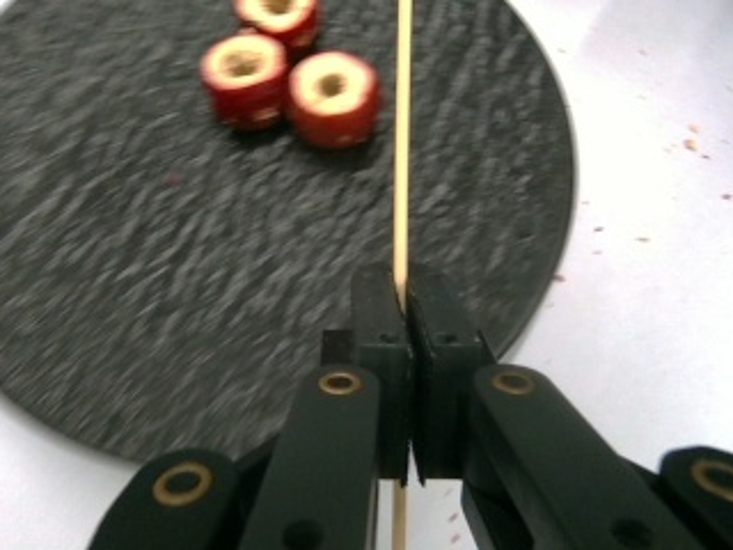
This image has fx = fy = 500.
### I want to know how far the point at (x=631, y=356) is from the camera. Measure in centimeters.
16.0 centimeters.

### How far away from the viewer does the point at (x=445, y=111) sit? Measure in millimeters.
That's 173 millimeters.

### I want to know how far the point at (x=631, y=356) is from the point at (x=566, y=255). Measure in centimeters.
The distance is about 3.7 centimeters.

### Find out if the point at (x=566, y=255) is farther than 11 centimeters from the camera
yes

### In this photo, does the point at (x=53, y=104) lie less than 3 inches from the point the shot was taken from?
no

